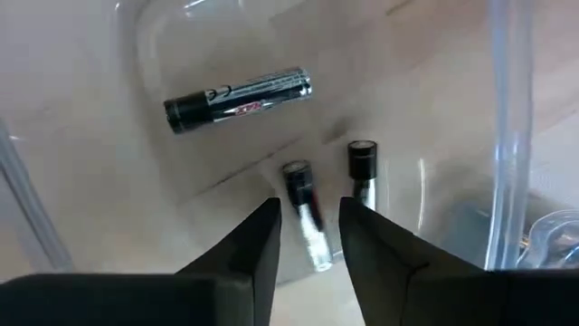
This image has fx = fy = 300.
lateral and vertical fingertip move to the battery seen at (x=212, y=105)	3.5 centimetres left, then 4.0 centimetres up
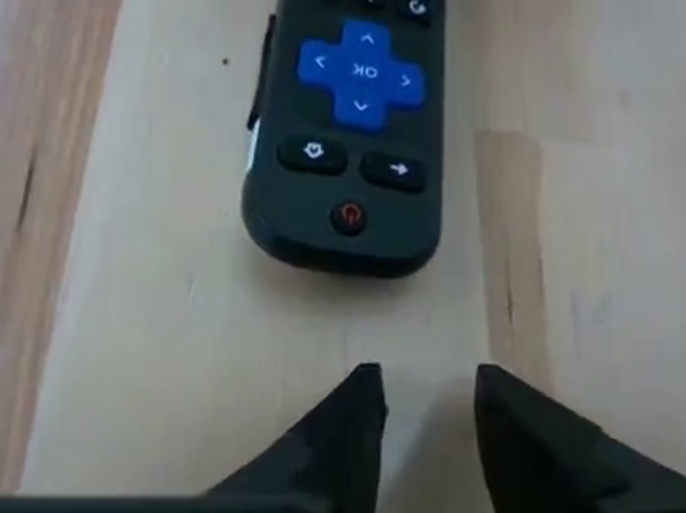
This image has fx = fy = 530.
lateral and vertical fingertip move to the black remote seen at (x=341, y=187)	1.8 centimetres left, then 4.1 centimetres up
